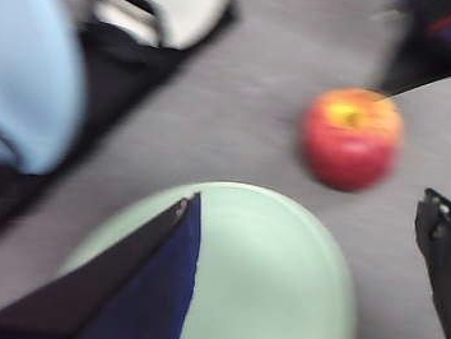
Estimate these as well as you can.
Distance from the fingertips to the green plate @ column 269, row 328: 29.0 centimetres.
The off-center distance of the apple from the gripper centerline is 3.1 centimetres right.
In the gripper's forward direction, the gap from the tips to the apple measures 26.0 centimetres.
